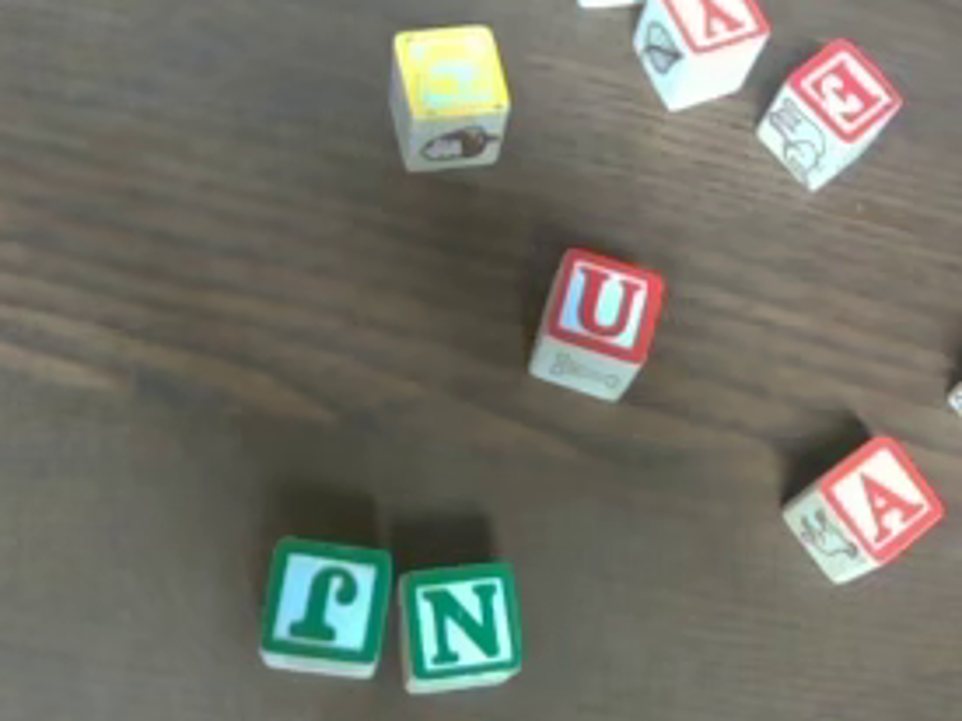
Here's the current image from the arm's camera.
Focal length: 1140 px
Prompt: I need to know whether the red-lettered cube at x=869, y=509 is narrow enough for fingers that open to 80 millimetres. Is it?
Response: Yes

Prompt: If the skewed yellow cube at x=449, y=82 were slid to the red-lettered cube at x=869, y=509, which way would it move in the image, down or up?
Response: down

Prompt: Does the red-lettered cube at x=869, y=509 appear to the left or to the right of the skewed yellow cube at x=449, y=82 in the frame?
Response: right

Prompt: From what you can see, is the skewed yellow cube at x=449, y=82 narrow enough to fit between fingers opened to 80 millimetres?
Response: Yes

